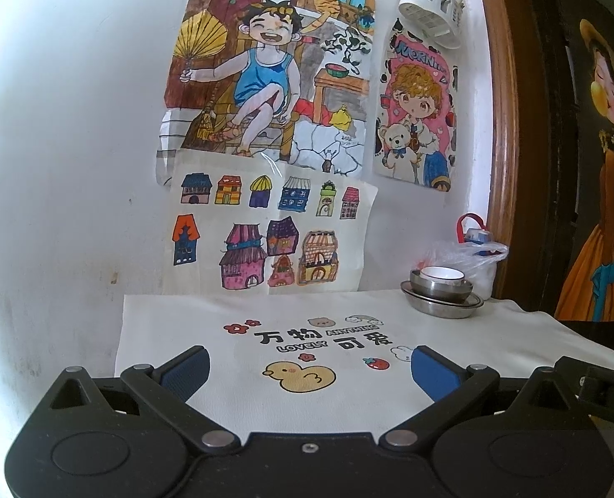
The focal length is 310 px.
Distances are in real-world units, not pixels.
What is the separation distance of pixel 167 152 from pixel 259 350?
32.3 centimetres

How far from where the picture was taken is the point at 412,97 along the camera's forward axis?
0.618 m

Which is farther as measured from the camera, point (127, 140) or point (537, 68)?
point (537, 68)

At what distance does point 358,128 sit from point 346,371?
450 mm

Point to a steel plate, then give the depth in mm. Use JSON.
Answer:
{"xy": [442, 306], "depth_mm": 494}

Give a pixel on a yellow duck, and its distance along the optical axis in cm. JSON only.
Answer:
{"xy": [301, 375], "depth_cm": 29.6}

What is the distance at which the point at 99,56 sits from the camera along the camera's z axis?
34.3 centimetres

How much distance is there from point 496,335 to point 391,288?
0.281 m

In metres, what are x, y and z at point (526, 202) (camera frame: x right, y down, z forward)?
(0.564, -0.133, 0.656)

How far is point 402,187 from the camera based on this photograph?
0.645 m

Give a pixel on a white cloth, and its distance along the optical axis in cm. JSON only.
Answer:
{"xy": [205, 319], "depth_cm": 40.3}

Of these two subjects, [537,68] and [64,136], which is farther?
[537,68]

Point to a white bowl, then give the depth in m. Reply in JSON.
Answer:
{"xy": [442, 274], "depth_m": 0.562}

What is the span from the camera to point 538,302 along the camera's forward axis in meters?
0.753

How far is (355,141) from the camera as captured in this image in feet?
1.882

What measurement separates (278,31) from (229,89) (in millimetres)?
152

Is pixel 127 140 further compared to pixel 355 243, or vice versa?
pixel 355 243

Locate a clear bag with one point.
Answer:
[474, 256]

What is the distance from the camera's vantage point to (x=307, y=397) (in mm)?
259

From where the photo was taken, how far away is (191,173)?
455 mm

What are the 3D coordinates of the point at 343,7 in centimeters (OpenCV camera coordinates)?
(7.2, -50.4, 50.2)

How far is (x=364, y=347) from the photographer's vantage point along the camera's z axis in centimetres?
37.1
